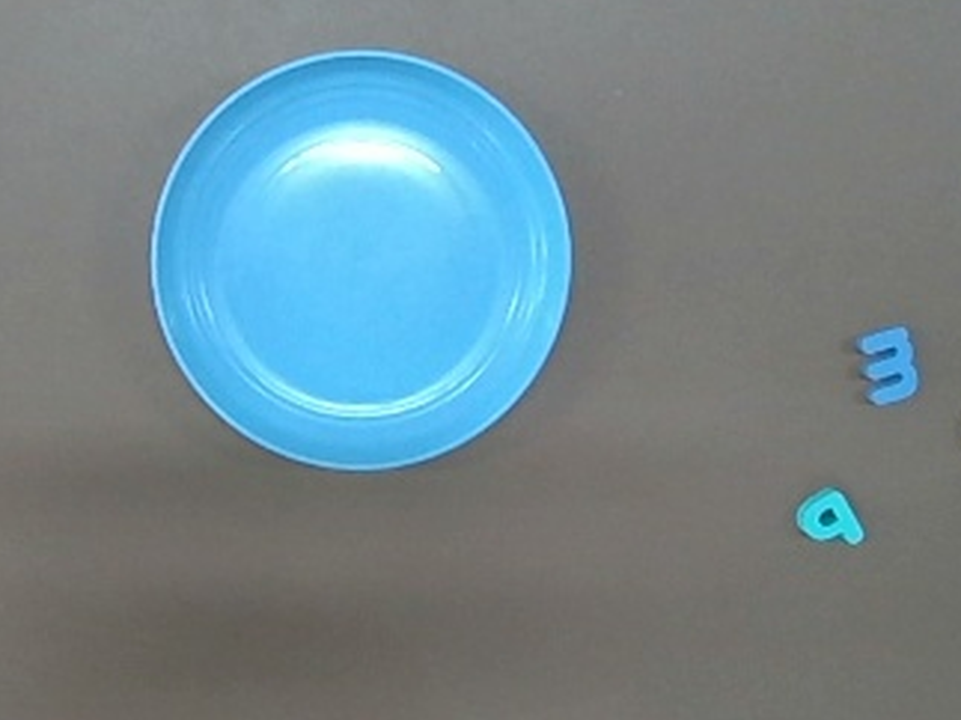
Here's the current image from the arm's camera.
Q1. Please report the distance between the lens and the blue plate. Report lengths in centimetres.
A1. 56.3

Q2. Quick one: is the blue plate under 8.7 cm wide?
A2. nope

